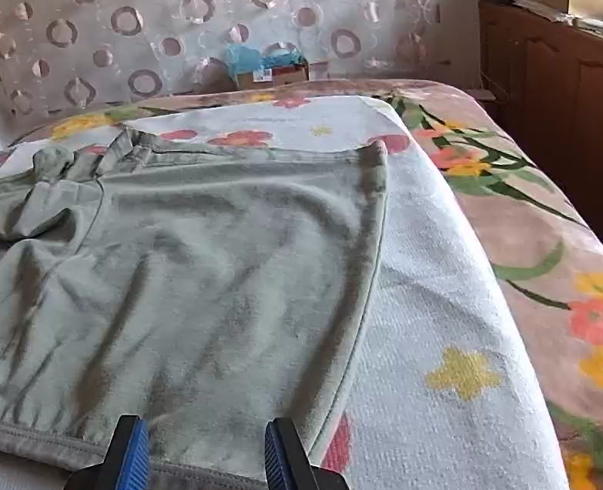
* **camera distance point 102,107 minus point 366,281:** 74.0 inches.
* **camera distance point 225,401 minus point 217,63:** -73.7 inches.
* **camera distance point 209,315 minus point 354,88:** -49.2 inches.
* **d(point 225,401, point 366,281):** 3.4 inches.
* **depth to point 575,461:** 15.4 inches.
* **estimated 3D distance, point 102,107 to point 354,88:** 49.6 inches.
